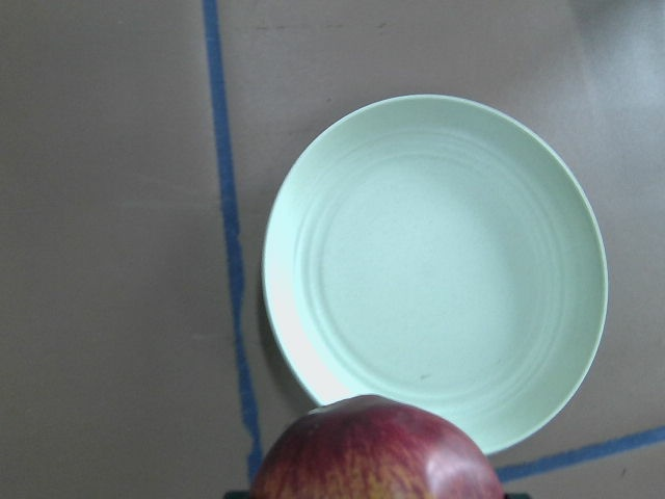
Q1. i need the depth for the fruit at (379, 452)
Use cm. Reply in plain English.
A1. It's roughly 13.9 cm from the lens.

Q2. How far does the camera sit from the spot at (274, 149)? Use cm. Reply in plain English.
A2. The depth is 33.1 cm.

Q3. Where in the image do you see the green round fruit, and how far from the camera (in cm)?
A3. I can't spot any green round fruit.

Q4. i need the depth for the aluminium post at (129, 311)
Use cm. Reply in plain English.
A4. I can't spot any aluminium post.

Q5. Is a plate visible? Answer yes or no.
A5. yes

